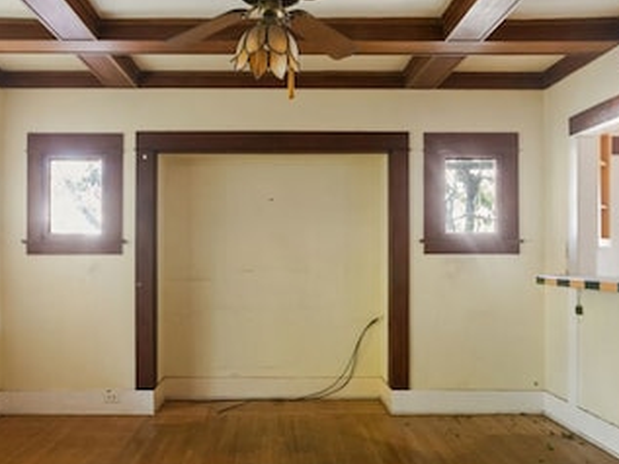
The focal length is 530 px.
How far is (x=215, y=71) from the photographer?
4162 millimetres

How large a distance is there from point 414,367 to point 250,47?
2.95 metres

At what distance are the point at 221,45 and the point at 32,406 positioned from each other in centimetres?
315

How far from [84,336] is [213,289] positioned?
1.16m

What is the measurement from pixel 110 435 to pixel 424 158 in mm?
3193

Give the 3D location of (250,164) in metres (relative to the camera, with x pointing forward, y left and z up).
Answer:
(4.73, 0.55, 0.61)

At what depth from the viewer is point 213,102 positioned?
13.9ft

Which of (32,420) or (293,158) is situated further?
(293,158)

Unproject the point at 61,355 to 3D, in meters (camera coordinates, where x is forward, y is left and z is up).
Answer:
(4.09, 2.02, -1.00)

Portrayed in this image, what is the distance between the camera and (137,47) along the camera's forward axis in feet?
10.7

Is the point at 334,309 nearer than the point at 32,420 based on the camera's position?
No

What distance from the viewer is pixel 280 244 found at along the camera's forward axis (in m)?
4.74

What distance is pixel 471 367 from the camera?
4.31m

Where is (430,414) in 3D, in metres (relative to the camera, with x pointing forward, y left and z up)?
(4.23, -0.94, -1.45)

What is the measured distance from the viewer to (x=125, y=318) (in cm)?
415

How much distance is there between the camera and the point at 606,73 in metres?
3.65

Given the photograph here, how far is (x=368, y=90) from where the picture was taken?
432 cm

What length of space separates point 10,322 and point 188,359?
150cm

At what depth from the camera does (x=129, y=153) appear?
4.18 m

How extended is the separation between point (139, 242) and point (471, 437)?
9.42 ft

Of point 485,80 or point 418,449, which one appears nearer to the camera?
point 418,449
